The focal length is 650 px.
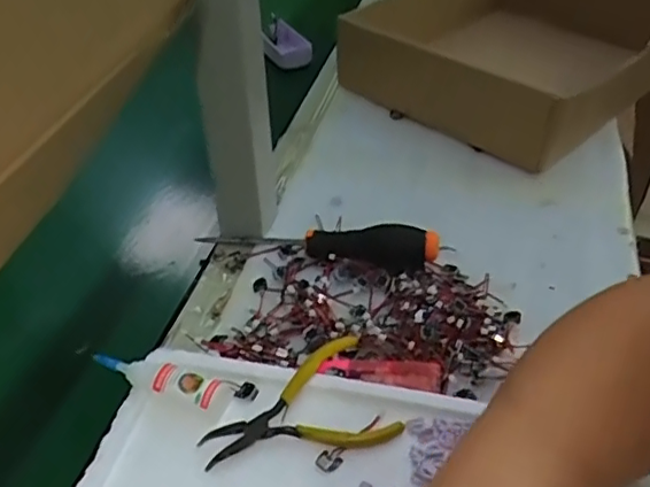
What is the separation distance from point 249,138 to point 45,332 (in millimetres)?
236

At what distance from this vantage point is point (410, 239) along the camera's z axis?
499 millimetres

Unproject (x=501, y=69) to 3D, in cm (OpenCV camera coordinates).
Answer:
(21.4, -21.1, 78.5)

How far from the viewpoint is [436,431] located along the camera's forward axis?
38.2 cm

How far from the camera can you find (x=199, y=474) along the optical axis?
1.203 ft

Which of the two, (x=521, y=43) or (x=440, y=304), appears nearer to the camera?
(x=440, y=304)

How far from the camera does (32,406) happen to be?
51.9 cm

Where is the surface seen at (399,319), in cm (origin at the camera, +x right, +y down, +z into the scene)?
(5.3, 5.4, 46.0)

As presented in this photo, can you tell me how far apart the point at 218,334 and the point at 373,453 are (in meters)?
0.15

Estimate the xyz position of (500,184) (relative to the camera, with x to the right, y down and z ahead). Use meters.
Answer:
(0.164, -0.055, 0.607)

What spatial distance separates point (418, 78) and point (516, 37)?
4.58 inches

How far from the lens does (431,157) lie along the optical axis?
64.3 centimetres

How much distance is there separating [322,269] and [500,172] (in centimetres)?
21.4

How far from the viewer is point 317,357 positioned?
413 millimetres

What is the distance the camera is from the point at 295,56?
2.566ft

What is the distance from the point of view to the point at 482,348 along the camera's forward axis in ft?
1.45

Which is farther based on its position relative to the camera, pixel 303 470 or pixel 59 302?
pixel 59 302

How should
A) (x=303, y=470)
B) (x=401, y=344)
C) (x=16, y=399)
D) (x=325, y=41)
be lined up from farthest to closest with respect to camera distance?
(x=325, y=41)
(x=16, y=399)
(x=401, y=344)
(x=303, y=470)

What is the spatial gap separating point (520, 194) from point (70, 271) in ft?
1.30

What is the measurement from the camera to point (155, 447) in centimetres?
37.7

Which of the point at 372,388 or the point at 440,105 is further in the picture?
the point at 440,105

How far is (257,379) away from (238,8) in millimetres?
238

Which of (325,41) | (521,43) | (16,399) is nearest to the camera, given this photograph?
(16,399)
